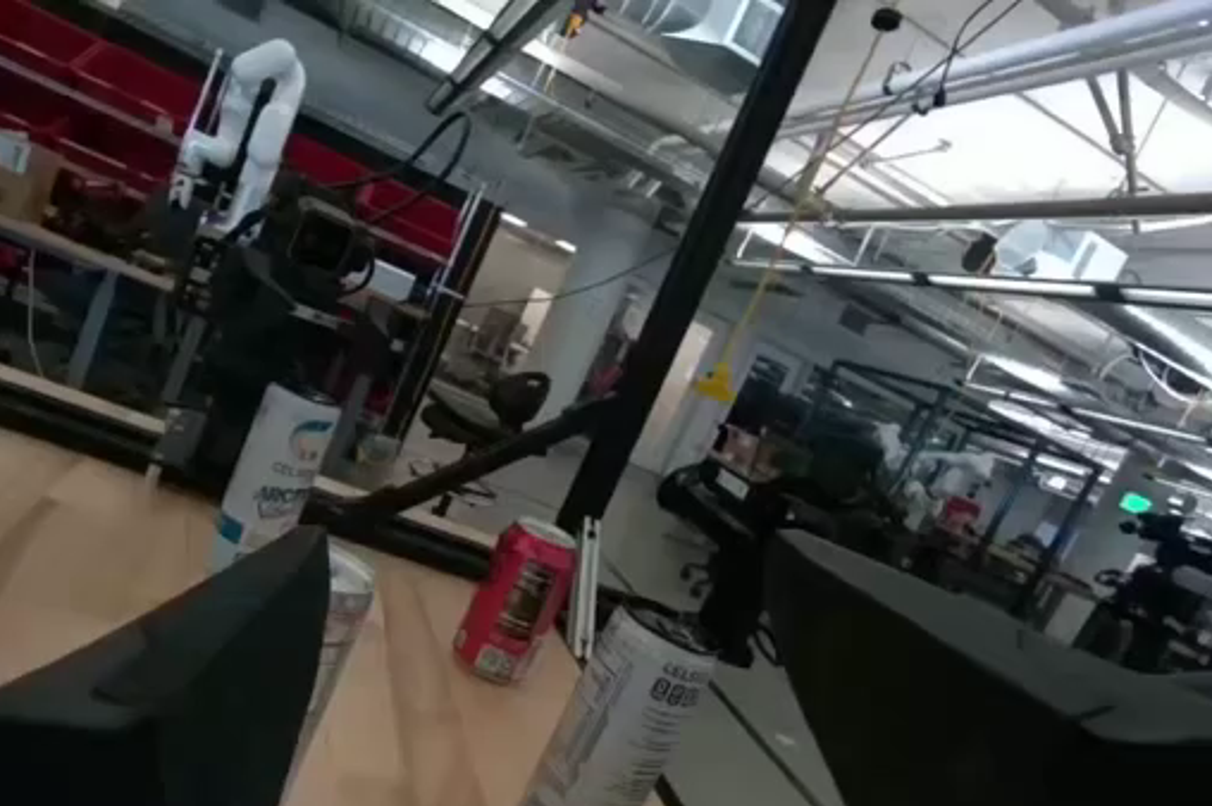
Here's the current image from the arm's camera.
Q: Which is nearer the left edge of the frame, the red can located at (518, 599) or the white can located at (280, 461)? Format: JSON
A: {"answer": "the white can"}
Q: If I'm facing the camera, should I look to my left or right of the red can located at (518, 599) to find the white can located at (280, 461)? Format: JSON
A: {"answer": "right"}
